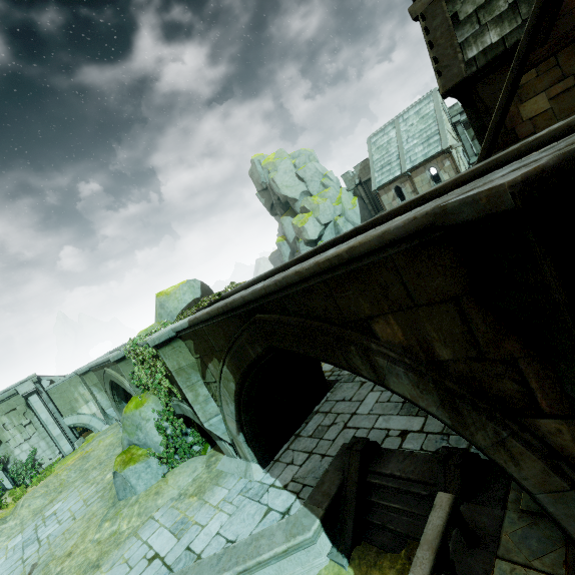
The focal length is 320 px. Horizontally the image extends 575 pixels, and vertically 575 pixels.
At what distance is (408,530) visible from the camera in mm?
6262

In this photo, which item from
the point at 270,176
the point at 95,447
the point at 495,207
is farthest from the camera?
the point at 270,176

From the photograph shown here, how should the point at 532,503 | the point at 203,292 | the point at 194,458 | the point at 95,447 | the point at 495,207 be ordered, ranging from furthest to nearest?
the point at 95,447, the point at 203,292, the point at 194,458, the point at 532,503, the point at 495,207

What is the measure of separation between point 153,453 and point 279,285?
32.9ft

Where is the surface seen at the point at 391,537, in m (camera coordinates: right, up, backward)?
(2.10, -5.09, -6.52)

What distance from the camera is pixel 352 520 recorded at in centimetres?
694

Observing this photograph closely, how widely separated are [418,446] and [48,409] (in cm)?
2511

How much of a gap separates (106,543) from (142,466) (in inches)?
89.9

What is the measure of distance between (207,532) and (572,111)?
46.1 feet

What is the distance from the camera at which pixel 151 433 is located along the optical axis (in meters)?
11.9

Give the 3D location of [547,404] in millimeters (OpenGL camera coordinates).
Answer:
(2981, -1344, -3750)

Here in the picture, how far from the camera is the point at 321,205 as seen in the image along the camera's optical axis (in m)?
41.6

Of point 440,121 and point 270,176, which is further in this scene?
point 270,176

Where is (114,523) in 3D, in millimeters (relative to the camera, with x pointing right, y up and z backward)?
(-5828, -7937, -10528)

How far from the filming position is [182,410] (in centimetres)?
1152

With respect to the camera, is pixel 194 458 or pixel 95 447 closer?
pixel 194 458

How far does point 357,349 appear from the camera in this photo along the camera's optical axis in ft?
16.5

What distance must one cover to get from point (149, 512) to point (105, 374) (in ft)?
29.8

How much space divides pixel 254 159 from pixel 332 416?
48.7 metres

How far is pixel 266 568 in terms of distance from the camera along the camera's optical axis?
6.81 meters

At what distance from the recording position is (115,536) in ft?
33.0

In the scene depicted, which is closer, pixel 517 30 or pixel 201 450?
pixel 517 30

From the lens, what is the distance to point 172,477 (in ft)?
37.3
